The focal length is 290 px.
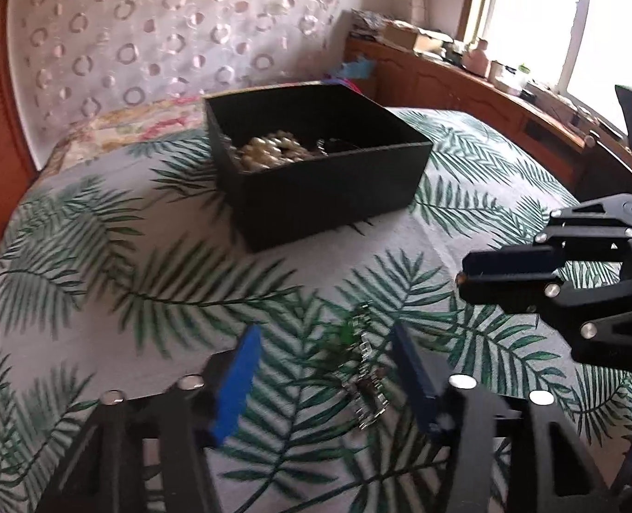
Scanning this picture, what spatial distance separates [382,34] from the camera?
4.854 ft

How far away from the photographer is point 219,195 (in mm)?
199

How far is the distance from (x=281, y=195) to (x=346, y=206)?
0.156 ft

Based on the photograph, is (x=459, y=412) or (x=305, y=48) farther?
(x=305, y=48)

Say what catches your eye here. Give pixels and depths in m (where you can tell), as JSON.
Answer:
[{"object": "black jewelry box", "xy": [323, 191], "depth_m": 0.153}, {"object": "green-and-silver chain", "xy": [360, 366]}, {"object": "wooden sideboard", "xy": [489, 94], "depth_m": 1.021}, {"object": "pearl necklace", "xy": [272, 151]}]

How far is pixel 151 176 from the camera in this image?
8.39 inches

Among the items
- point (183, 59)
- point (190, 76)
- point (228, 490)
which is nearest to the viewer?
point (228, 490)

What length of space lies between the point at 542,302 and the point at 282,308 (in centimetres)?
12.8

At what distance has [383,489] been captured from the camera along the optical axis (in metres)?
0.088

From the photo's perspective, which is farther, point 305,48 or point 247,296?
point 305,48

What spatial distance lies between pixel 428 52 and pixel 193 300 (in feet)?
6.226

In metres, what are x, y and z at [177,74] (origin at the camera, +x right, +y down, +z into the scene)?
(-0.942, -1.217, 1.456)

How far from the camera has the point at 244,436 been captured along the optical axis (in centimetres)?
10.2

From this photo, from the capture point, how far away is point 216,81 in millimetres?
1631

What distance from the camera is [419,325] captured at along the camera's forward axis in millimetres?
144

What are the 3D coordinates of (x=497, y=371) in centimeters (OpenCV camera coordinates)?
(10.0, 6.5, 12.5)

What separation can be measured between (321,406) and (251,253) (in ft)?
0.310

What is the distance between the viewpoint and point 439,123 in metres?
0.349
